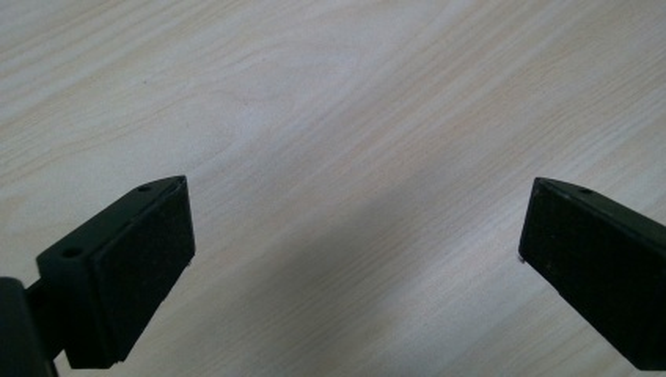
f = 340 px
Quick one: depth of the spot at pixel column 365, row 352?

Its depth is about 135mm.

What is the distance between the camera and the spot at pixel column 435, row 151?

Approximately 147mm.

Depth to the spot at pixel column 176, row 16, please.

The spot at pixel column 176, row 16 sits about 152mm away.

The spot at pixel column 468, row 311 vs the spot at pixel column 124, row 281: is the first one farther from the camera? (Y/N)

Y

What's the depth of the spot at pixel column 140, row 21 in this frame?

Roughly 151mm from the viewpoint.

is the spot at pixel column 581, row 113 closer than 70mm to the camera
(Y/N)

N

